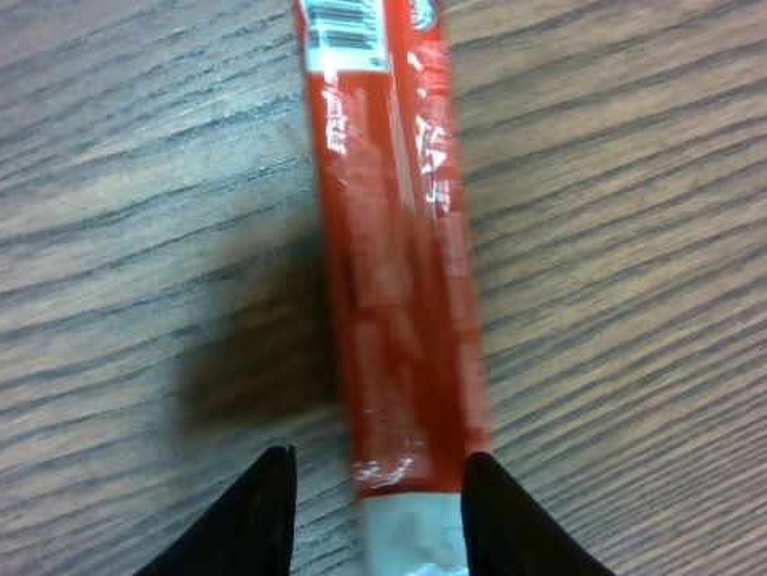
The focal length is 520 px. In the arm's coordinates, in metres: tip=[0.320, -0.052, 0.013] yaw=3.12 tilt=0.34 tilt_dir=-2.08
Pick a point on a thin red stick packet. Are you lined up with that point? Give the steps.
Thin red stick packet: pixel (376, 63)
Where the gripper would land: (374, 450)
Error right in the picture: about 0.000 m
Error up in the picture: about 0.077 m
Picture right, in the arm's axes = (cos(yaw), sin(yaw)) = (cos(3.12), sin(3.12)) = (-1.000, 0.022)
Picture up, in the arm's axes = (-sin(yaw), cos(yaw)) = (-0.022, -1.000)
Move = error right * picture right + error up * picture up = 0.000 * (-1.000, 0.022) + 0.077 * (-0.022, -1.000) = (-0.002, -0.077) m
New position = tip + move = (0.320, -0.052) + (-0.002, -0.077) = (0.318, -0.129) m
Length of the move = sqrt((-0.002)^2 + (-0.077)^2) = 0.077 m
Lined up (within 0.02 m)? 0.077 >= 0.02, so no
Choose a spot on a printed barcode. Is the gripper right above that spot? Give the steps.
Printed barcode: pixel (344, 45)
Where the gripper would land: (374, 450)
Error right in the picture: about -0.006 m
Error up in the picture: about 0.080 m
Picture right, in the arm's axes = (cos(yaw), sin(yaw)) = (cos(3.12), sin(3.12)) = (-1.000, 0.022)
Picture up, in the arm's axes = (-sin(yaw), cos(yaw)) = (-0.022, -1.000)
Move = error right * picture right + error up * picture up = -0.006 * (-1.000, 0.022) + 0.080 * (-0.022, -1.000) = (0.004, -0.080) m
New position = tip + move = (0.320, -0.052) + (0.004, -0.080) = (0.324, -0.132) m
Length of the move = sqrt(0.004^2 + (-0.080)^2) = 0.080 m
Lined up (within 0.02 m)? 0.080 >= 0.02, so no
